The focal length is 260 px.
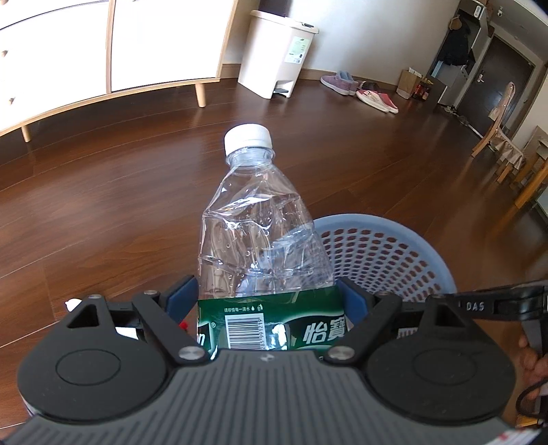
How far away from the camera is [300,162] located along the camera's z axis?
75.0cm

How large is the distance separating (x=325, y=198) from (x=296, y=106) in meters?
0.59

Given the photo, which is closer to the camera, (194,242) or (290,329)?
(290,329)

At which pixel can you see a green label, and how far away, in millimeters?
[274, 325], 119 millimeters

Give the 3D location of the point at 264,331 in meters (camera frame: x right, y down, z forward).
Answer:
(-0.002, 0.053, 0.117)

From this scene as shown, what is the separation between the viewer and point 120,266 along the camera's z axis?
15.85 inches

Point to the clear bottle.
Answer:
(260, 239)

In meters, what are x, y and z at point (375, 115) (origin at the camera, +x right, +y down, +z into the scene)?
(0.658, -0.672, 1.330)

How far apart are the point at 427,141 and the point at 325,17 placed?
102.7 cm

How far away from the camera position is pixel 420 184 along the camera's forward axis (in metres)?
0.92

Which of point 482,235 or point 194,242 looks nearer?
point 194,242

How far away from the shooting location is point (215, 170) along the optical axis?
62.7cm

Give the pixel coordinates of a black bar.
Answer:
[486,305]

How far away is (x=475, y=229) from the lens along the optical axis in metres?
0.87

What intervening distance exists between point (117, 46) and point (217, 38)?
1.027 feet

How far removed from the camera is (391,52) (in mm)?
1660

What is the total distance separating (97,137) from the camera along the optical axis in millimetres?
593

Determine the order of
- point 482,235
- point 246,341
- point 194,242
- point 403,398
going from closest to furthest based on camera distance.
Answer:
point 403,398
point 246,341
point 194,242
point 482,235

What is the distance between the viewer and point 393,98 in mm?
1879

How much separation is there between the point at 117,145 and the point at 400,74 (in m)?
2.71
